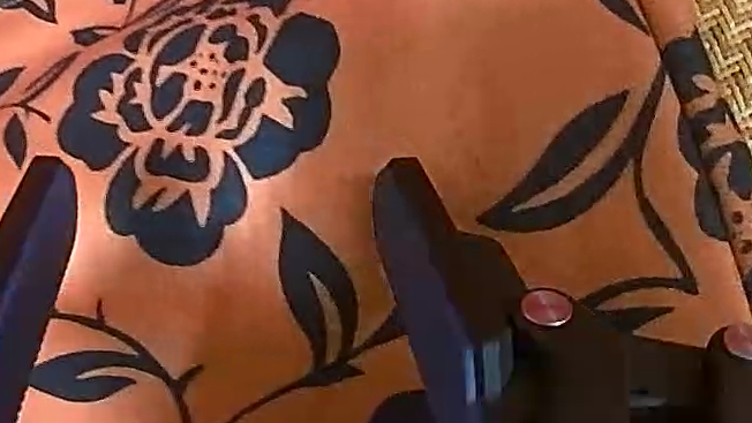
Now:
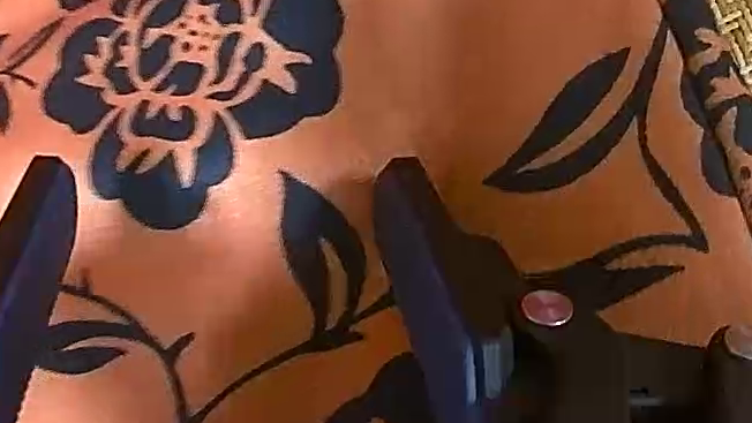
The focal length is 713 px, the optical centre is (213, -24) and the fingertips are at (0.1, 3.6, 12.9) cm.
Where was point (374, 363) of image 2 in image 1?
[373, 399]
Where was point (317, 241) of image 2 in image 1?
[312, 280]
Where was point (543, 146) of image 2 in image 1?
[539, 186]
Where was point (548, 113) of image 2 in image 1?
[545, 153]
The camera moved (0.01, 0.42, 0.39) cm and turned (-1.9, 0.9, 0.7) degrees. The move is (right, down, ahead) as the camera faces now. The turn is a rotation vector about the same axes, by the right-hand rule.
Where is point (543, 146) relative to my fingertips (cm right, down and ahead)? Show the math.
Match in image 1: (539, 186)
Lens distortion: too large to triangulate
Estimated depth ~ 11.1 cm
Right of the camera ~ 5.7 cm
Down from the camera ~ 2.9 cm
Offset = (right, down, depth) - fingertips = (5.7, 2.9, 11.1) - (0.1, 3.6, 12.9) = (5.6, -0.7, -1.8) cm
Between the fingers? no
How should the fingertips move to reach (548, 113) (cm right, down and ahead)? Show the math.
Match in image 1: (545, 153)
Lens distortion: too large to triangulate
Estimated depth ~ 11.3 cm
Right of the camera ~ 5.8 cm
Down from the camera ~ 2.4 cm
Offset = (right, down, depth) - fingertips = (5.8, 2.4, 11.3) - (0.1, 3.6, 12.9) = (5.7, -1.2, -1.6) cm
Between the fingers? no
